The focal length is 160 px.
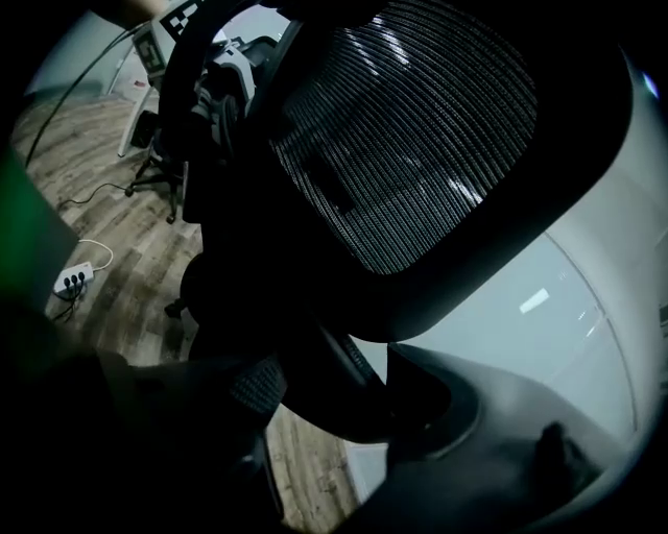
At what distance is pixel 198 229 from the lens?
3.220ft

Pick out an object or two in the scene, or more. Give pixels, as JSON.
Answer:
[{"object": "backrest", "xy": [418, 136]}]
